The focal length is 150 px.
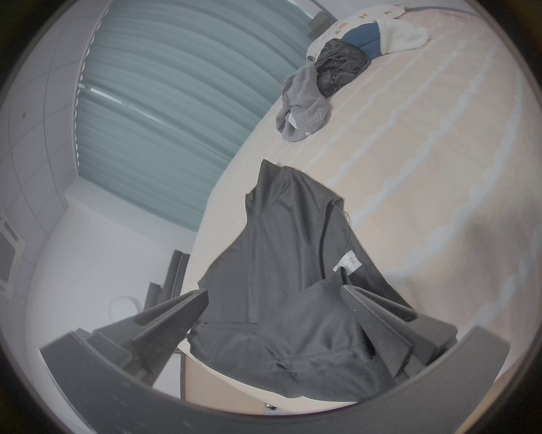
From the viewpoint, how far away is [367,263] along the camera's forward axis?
128 millimetres

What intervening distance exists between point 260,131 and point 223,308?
3.188 ft

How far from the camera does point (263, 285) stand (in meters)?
0.24

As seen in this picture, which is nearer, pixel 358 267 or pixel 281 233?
pixel 358 267

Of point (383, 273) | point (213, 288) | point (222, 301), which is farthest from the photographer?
point (213, 288)

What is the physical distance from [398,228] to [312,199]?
131 millimetres

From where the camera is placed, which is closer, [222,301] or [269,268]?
[269,268]

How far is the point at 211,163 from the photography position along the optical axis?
167.6 cm

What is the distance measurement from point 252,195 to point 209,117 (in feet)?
4.81

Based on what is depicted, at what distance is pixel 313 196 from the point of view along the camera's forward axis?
22.4 centimetres

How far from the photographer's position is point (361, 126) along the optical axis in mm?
196

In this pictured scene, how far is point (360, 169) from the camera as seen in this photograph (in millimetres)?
176

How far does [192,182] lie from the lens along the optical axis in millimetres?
1851

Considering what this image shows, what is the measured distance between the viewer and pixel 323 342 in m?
0.11

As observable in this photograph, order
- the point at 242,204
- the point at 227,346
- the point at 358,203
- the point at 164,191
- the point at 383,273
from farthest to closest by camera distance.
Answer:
the point at 164,191 > the point at 242,204 > the point at 227,346 > the point at 358,203 > the point at 383,273

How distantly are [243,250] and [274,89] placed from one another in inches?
60.31

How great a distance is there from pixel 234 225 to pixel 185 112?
156.4 cm

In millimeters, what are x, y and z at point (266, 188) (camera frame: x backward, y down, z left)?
(-347, -69, 9)

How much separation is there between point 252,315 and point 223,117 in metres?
1.69

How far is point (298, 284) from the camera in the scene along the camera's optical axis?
0.18 meters

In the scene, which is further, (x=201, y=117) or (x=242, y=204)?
(x=201, y=117)

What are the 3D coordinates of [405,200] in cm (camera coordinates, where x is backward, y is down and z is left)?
(-11.5, -1.7, -13.7)

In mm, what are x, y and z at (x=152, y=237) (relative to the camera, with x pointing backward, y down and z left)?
(-1969, 333, 1925)
